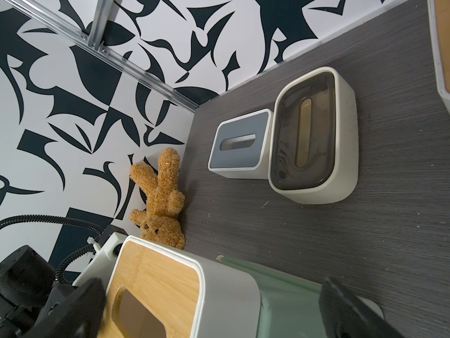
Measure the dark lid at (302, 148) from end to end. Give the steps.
Physical size ≈ 18.1 cm
Opposite edges: (301, 188), (305, 80)
Size in pixels = sqrt((305 - 301)^2 + (188 - 80)^2) = 108 px
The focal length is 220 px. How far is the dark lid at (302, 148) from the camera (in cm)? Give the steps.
Depth = focal length * physical size / size in pixels = 220 * 18.1 / 108 = 36.9 cm
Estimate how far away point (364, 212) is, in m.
0.313
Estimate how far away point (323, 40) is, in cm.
49.5
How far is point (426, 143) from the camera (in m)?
0.283
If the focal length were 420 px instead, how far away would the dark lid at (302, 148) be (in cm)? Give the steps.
Depth = focal length * physical size / size in pixels = 420 * 18.1 / 108 = 70.4 cm
